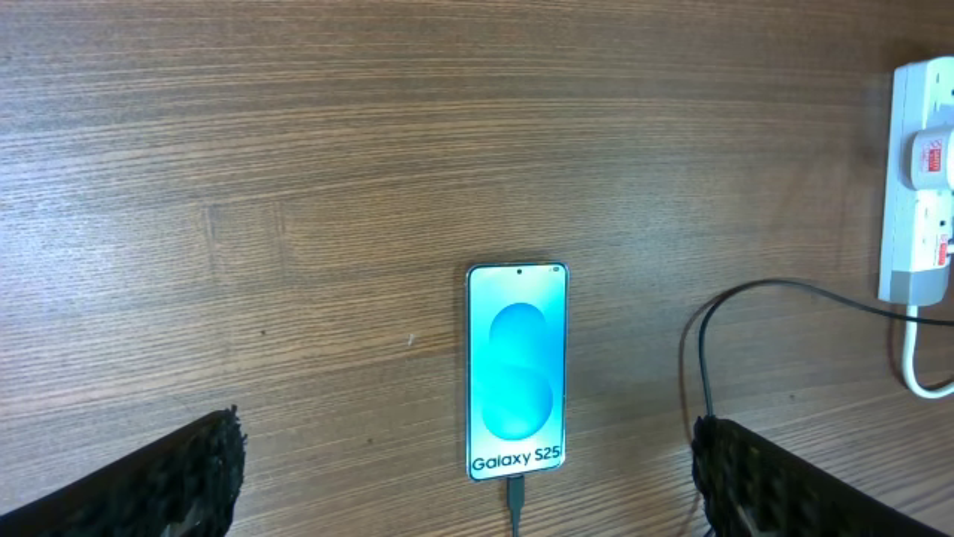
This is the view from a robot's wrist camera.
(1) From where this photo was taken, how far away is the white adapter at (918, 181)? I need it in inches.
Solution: 15.2 inches
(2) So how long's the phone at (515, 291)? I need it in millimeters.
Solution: 143 millimeters
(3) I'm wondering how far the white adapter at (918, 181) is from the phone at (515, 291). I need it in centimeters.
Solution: 35.2 centimeters
